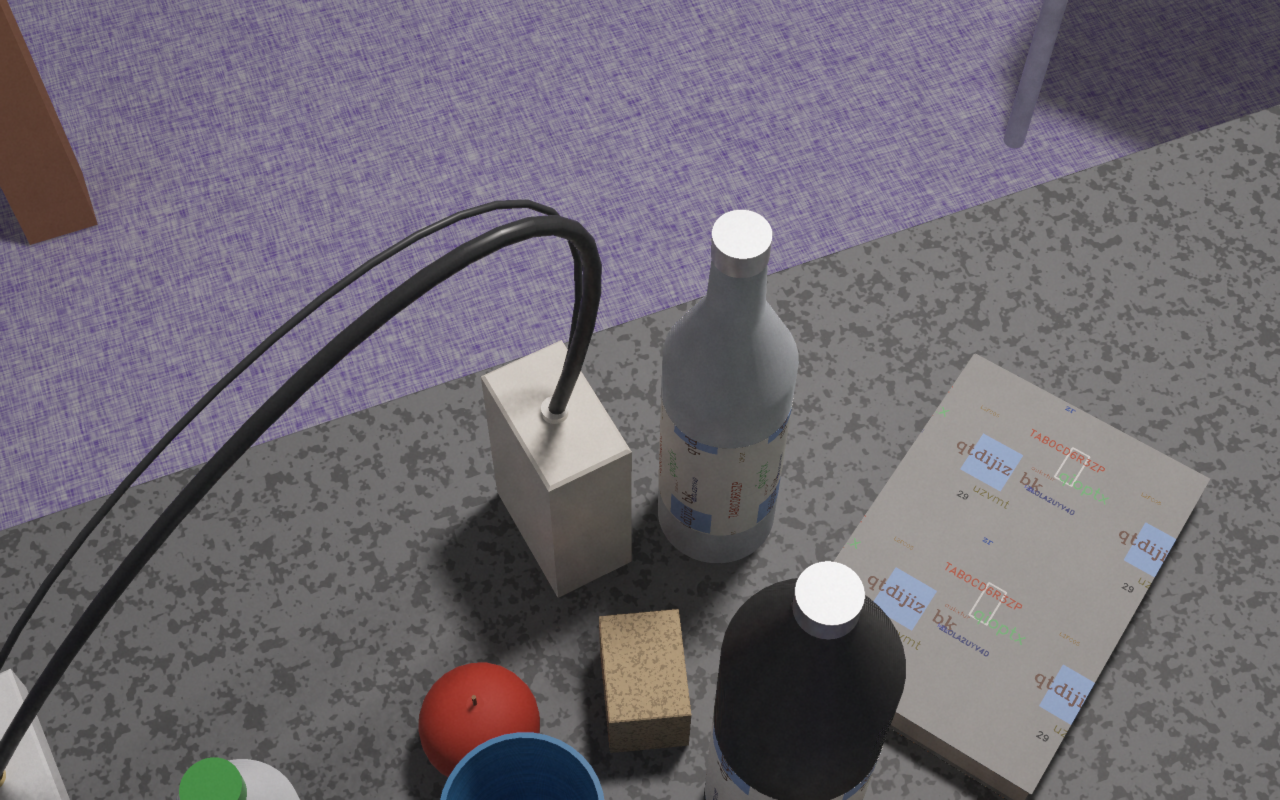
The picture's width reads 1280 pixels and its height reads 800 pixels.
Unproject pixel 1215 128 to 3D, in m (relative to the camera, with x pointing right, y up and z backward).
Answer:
(0.430, 0.203, -1.279)

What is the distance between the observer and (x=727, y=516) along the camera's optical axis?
1037mm

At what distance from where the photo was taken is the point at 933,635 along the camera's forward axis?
1.04 metres

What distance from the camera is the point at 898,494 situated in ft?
3.57

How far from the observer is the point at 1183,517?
108.0 cm

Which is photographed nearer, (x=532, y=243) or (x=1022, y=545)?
(x=1022, y=545)

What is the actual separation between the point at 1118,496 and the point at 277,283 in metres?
1.35

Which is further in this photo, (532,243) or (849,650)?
(532,243)

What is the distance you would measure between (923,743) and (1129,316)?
35.4cm

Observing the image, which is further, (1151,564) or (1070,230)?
(1070,230)

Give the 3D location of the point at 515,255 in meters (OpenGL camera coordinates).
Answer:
(-0.160, 0.186, -2.205)

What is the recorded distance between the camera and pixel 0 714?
1002 mm

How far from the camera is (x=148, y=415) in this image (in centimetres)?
208.0

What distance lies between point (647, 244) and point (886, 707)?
146.7 centimetres

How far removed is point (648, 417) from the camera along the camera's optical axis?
45.20 inches

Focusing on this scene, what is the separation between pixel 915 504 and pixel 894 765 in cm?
16.5

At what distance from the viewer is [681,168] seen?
2280 mm
